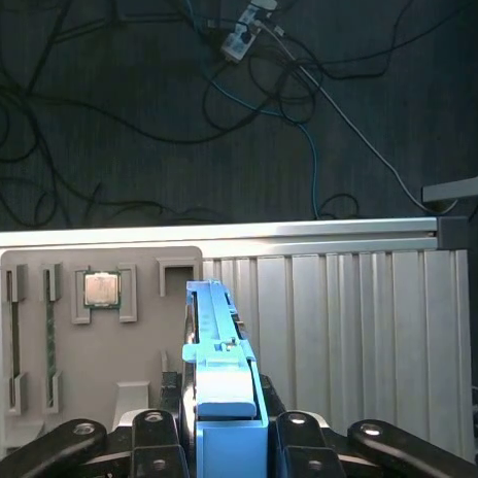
If the camera faces along -z, as in OpenGL, which would have the larger z coordinate, the processor chip at pixel column 101, row 284 or the white power strip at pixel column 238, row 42?
A: the white power strip
B: the processor chip
Answer:
B: the processor chip
Is the sign of range_to(the processor chip at pixel column 101, row 284) minus range_to(the white power strip) positive or negative?
A: positive
B: negative
Answer:
B: negative
Would the left-right distance between the processor chip at pixel column 101, row 284 and the white power strip start shrinking if the processor chip at pixel column 101, row 284 rolled toward the left of the picture?
A: no
B: yes
Answer:
A: no
Does a tool sliding straight from the processor chip at pixel column 101, row 284 to the white power strip move toward the image's left edge?
A: no
B: yes
Answer:
A: no
Scrolling through this picture from its lower end, which of the white power strip or the processor chip at pixel column 101, row 284 do you come across first?
A: the processor chip
B: the white power strip
Answer:
A: the processor chip
